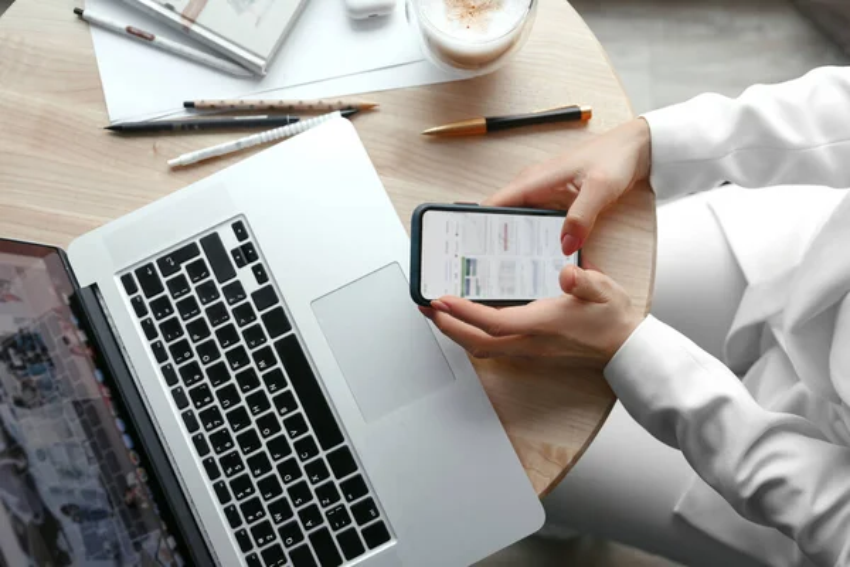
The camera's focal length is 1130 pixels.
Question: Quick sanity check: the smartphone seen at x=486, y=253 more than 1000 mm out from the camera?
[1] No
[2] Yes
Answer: [1] No

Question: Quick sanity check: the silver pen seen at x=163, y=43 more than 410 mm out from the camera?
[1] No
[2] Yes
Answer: [2] Yes

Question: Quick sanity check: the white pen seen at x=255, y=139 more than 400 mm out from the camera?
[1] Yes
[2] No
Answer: [1] Yes

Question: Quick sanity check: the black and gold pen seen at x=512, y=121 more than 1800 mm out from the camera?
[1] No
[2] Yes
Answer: [1] No

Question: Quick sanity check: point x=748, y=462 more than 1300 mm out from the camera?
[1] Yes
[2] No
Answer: [2] No

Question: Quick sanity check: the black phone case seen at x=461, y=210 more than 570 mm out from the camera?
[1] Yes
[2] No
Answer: [1] Yes

